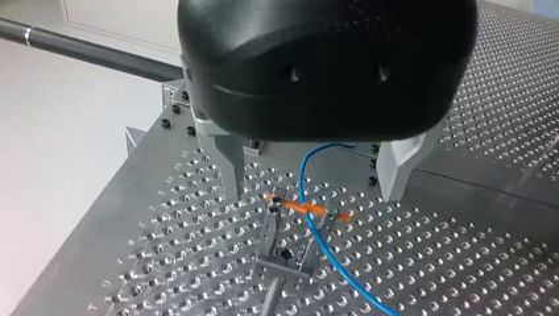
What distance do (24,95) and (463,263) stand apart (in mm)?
1590

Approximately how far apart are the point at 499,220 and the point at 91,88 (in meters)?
1.519

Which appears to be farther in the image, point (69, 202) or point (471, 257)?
point (69, 202)

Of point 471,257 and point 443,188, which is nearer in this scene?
point 471,257

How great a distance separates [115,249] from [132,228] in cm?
2.4

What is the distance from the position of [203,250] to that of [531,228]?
0.354m

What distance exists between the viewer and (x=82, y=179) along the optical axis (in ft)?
4.120

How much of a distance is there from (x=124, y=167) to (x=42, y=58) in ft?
5.063

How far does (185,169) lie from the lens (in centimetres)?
41.1

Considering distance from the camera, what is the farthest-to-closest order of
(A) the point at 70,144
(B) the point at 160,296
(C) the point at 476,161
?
(A) the point at 70,144 → (C) the point at 476,161 → (B) the point at 160,296

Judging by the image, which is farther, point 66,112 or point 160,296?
point 66,112

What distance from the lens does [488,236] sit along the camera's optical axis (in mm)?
420

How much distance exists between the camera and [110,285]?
1.014 ft

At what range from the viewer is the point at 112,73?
164.1 centimetres

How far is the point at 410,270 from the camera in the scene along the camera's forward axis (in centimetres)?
37.1

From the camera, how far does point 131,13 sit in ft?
5.680

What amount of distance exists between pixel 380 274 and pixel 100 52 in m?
0.497

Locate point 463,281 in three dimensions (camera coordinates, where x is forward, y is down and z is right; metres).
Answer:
(0.373, 0.103, 0.166)

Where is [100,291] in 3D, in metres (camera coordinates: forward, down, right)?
(0.304, 0.092, -0.139)

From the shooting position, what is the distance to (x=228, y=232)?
36.3cm

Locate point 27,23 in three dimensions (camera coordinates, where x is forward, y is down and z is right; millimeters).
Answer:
(1782, -657, -1144)

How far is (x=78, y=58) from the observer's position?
23.40 inches

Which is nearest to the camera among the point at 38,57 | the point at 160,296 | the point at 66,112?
the point at 160,296
